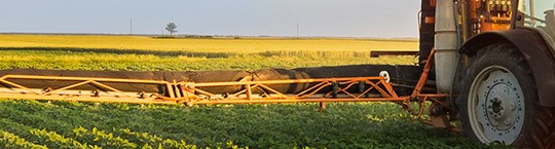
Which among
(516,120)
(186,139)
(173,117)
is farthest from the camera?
(173,117)

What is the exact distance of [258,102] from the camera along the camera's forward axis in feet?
32.0

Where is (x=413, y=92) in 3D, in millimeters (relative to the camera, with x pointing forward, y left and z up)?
(10591, -1768, -242)

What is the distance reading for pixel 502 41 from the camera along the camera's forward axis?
8.99 meters

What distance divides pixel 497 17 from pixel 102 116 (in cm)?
694

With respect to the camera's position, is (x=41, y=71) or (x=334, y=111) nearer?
(x=41, y=71)

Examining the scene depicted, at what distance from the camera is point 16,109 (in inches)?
595

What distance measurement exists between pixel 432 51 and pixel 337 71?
127 centimetres

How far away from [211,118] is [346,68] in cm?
324

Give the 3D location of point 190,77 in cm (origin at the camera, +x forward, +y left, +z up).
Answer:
(974, 101, -3)

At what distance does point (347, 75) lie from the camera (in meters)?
10.9

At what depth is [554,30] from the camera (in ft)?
27.4

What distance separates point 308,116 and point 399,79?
9.47ft

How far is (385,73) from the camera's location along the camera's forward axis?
35.3 ft

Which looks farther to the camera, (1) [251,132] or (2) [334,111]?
(2) [334,111]

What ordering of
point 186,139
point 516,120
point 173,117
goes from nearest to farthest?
1. point 516,120
2. point 186,139
3. point 173,117

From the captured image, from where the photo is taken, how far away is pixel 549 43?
8.29 meters

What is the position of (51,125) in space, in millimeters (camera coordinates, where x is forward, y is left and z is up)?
(12399, 3297, -750)

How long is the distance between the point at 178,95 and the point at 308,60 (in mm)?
29431

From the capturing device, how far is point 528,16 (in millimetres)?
8711

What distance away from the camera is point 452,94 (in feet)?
33.1

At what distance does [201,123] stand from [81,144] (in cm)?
249

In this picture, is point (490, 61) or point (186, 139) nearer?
point (490, 61)
